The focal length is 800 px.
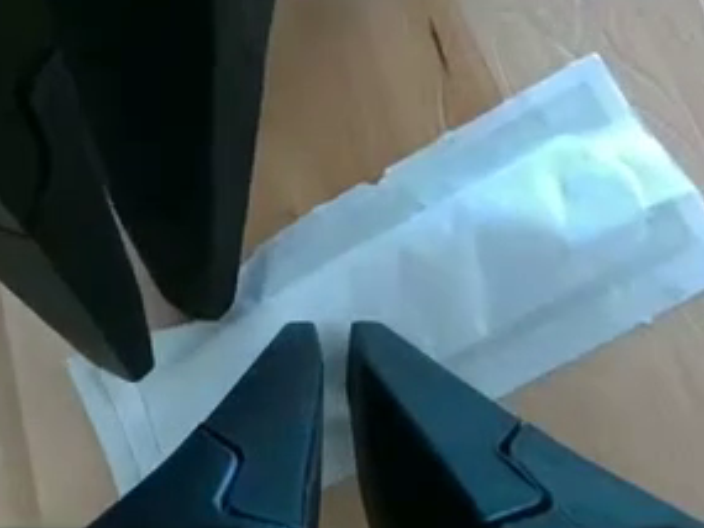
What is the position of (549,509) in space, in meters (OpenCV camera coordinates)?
(0.015, 0.018, 0.063)

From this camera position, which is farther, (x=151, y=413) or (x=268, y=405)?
(x=151, y=413)

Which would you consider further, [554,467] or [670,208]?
[670,208]

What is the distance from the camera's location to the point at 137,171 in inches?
4.49

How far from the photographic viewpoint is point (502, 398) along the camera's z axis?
0.108 meters

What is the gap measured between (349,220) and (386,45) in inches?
1.13

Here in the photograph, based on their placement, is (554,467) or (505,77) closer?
(554,467)

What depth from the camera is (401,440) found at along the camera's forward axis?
0.275 feet

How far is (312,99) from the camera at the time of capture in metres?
0.126

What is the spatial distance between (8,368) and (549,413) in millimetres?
83

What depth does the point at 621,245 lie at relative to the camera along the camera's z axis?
10.9 cm

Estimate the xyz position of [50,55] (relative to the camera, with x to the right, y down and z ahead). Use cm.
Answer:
(-2.9, -2.0, 7.6)

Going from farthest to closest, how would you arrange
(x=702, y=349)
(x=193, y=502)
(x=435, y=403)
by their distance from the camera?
(x=702, y=349)
(x=435, y=403)
(x=193, y=502)

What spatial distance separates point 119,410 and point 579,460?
0.240ft

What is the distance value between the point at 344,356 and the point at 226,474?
0.049 metres

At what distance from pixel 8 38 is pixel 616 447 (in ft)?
0.273

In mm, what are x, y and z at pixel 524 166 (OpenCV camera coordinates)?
(24, -14, 114)

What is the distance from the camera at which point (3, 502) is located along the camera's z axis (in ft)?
0.399

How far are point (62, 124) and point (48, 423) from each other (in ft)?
0.197

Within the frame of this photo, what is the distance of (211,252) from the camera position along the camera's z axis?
11.4cm

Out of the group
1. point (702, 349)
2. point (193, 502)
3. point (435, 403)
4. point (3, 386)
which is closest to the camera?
point (193, 502)

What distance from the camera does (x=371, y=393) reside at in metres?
0.094

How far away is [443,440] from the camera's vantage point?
7.5cm
